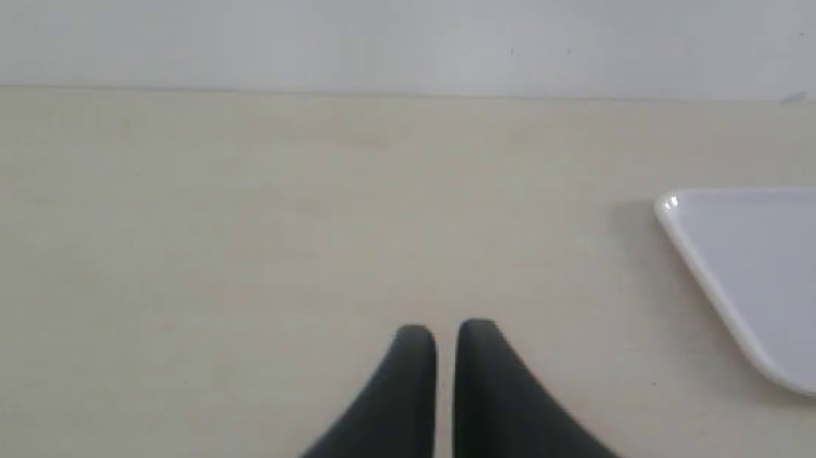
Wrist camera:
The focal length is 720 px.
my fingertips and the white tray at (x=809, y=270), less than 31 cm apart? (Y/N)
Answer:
N
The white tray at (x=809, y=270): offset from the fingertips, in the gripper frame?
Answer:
22.4 cm to the right, 11.9 cm down and 31.2 cm forward
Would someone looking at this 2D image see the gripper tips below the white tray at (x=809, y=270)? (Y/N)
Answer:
Y
